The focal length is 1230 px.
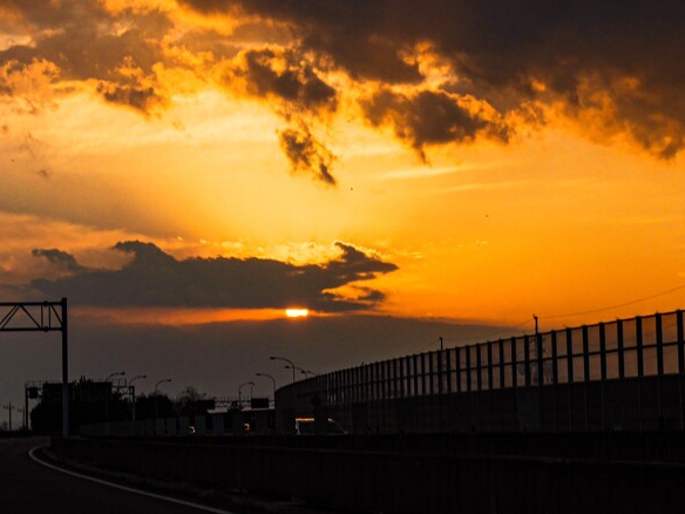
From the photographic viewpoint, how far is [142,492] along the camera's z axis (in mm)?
22268

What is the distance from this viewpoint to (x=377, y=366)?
61.8 meters

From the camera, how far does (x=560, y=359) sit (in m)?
40.6

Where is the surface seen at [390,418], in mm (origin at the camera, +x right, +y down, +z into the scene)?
(2042, 6944, 52862)

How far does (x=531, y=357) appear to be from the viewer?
140ft

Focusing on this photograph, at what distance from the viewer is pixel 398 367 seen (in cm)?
5773

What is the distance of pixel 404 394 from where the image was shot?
56.4 m

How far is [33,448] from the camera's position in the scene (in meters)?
64.3

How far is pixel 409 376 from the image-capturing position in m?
55.5

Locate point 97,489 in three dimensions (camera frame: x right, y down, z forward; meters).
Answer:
(-4.59, 4.37, 22.81)

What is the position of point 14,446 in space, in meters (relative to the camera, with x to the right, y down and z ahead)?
(-19.94, 11.52, 73.85)

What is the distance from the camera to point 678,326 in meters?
34.0
